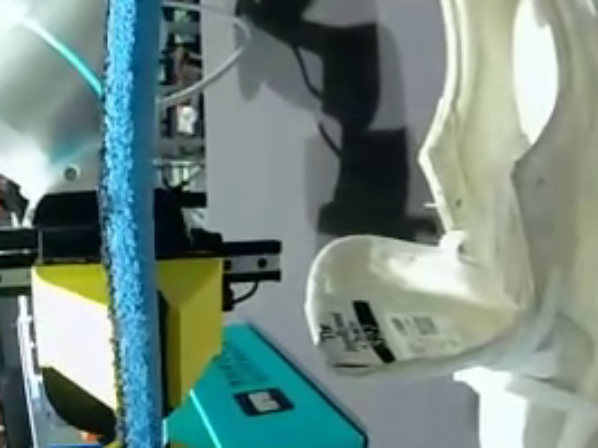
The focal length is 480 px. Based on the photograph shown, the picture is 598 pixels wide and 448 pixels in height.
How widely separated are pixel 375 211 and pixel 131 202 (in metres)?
0.368

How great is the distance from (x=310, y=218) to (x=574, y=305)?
0.403 metres

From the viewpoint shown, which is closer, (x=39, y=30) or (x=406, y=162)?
(x=39, y=30)

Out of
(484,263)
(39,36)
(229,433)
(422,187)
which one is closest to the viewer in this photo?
(484,263)

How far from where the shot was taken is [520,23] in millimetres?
206

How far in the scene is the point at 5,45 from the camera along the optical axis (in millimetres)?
270

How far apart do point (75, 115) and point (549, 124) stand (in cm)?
27.7

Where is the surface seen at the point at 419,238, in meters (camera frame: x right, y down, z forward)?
(0.097, 0.010, 0.369)

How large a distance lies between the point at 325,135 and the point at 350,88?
0.069 meters

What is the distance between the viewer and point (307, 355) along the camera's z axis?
55.1 centimetres

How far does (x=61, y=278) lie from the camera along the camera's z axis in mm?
96

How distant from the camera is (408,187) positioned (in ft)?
1.247

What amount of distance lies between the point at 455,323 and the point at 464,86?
11.0 centimetres

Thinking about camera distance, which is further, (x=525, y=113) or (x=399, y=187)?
(x=399, y=187)

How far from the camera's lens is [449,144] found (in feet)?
0.683

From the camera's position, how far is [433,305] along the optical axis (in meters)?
0.184

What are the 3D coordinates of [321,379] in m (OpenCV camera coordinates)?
(0.030, 0.173, 0.518)

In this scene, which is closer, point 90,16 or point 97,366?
point 97,366

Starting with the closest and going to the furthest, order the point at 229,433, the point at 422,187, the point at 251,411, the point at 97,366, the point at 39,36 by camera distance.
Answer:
the point at 97,366
the point at 39,36
the point at 422,187
the point at 229,433
the point at 251,411

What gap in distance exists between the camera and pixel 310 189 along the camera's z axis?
54.2cm

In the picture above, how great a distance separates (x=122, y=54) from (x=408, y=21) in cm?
34.0

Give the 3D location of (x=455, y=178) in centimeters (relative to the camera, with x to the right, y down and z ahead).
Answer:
(7.2, -2.1, 20.8)

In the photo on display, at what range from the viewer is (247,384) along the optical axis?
1.735ft
